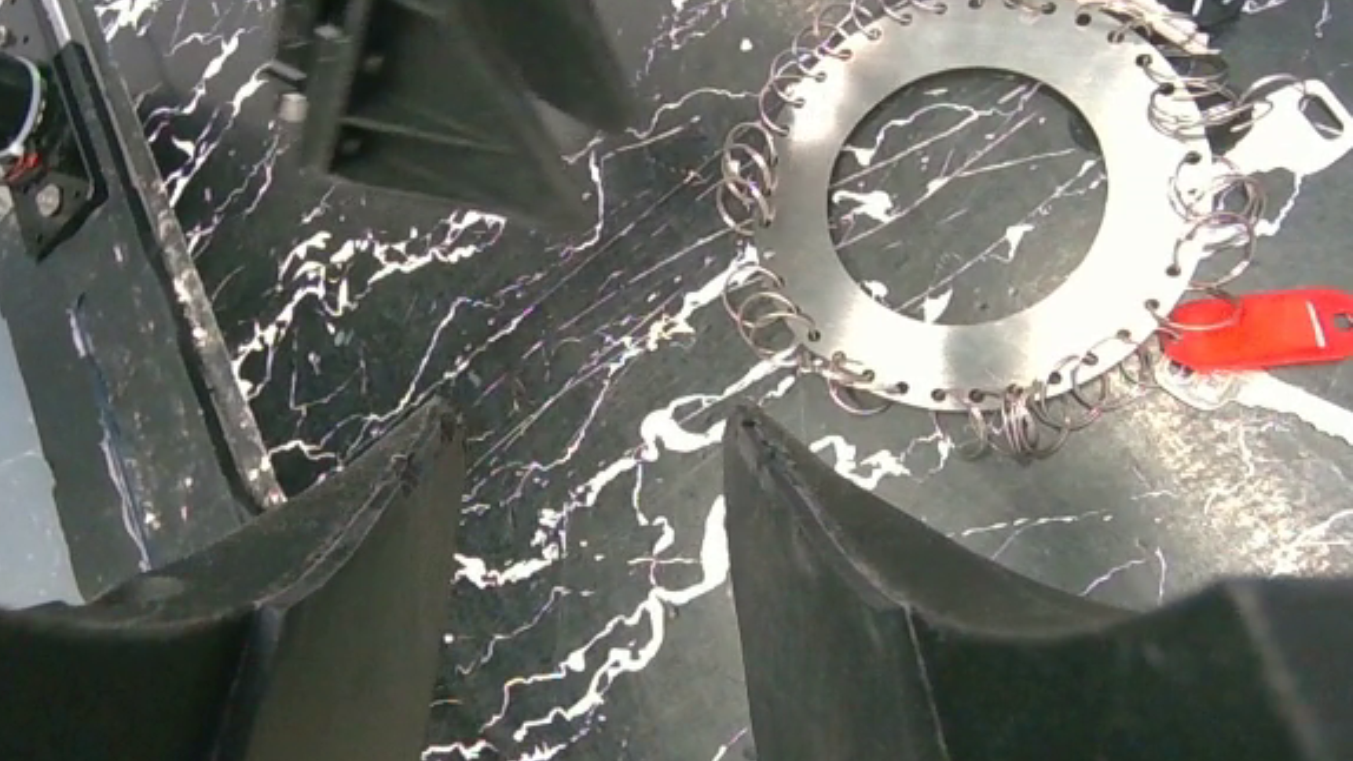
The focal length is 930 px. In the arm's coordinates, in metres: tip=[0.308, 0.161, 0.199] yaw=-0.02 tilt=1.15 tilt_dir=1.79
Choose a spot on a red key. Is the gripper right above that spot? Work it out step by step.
Red key: at (1288, 326)
Going straight down, the gripper lands at: (853, 468)
Offset right in the picture ≈ 0.124 m
Offset up in the picture ≈ 0.036 m
Picture right, in the arm's axes = (cos(yaw), sin(yaw)) = (cos(-0.02), sin(-0.02)) = (1.000, -0.020)
Picture up, in the arm's axes = (-sin(yaw), cos(yaw)) = (0.020, 1.000)
Move = offset right × picture right + offset up × picture up = 0.124 × (1.000, -0.020) + 0.036 × (0.020, 1.000) = (0.125, 0.034) m
Goal = tip + move = (0.308, 0.161) + (0.125, 0.034) = (0.433, 0.195) m
Distance to move = √(0.125² + 0.034²) = 0.130 m
Lined up (within 0.02 m)? 0.130 ≥ 0.02, so no
